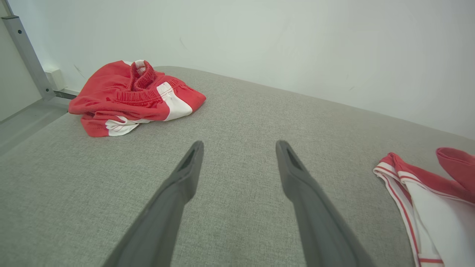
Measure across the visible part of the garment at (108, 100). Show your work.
Actual size: about 17.3 cm
Endpoints: (70, 112), (179, 79)
Size in the image = sqrt((179 - 70)^2 + (112 - 79)^2) = 114 px
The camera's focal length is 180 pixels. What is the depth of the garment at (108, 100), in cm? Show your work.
Distance = focal length * actual size / size in the image = 180 * 17.3 / 114 = 27.3 cm
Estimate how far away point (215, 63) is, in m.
0.626
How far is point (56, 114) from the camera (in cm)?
78.8
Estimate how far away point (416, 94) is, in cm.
57.5
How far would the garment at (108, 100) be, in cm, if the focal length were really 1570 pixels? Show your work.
Distance = focal length * actual size / size in the image = 1570 * 17.3 / 114 = 238.3 cm
